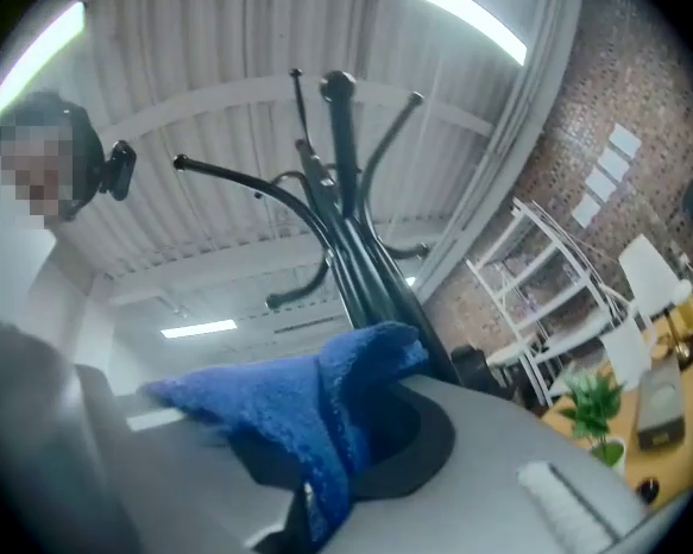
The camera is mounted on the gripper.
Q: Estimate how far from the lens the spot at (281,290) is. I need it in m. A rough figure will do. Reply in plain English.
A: Looking through the camera, the spot at (281,290) is about 3.1 meters away.
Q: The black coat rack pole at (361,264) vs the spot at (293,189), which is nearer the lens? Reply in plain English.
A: Checking the black coat rack pole at (361,264) against the spot at (293,189), the one with less depth is the black coat rack pole at (361,264).
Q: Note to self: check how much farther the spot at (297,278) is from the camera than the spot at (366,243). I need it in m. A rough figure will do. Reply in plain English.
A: Along the depth axis, the spot at (297,278) lies beyond the spot at (366,243) by 2.8 meters.
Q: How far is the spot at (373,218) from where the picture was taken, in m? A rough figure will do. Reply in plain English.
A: The distance between the lens and the spot at (373,218) is 2.4 meters.
